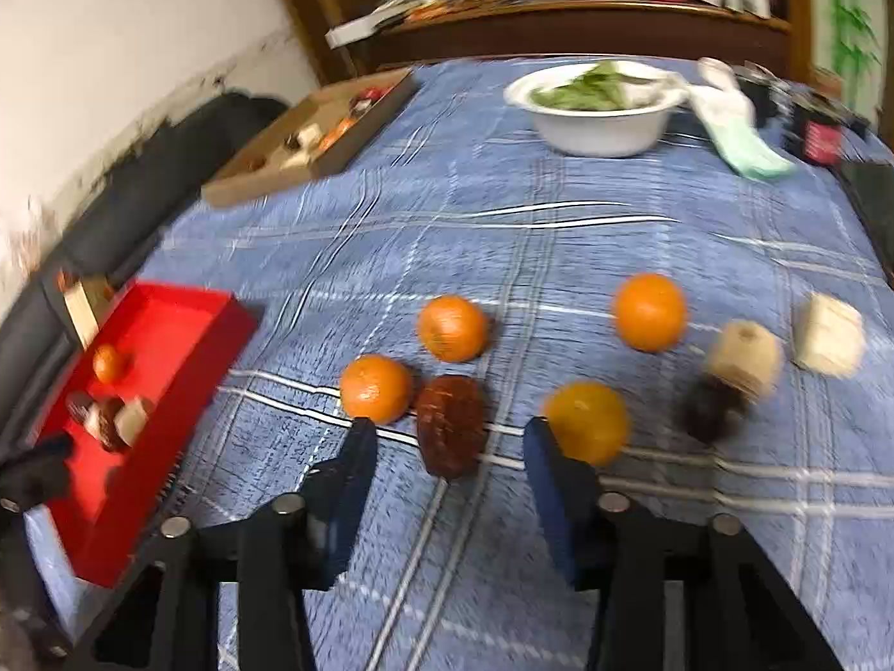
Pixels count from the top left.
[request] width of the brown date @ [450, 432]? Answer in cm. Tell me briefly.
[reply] It measures about 2.9 centimeters.
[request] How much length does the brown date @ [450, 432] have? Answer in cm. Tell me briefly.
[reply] Around 4.3 centimeters long.
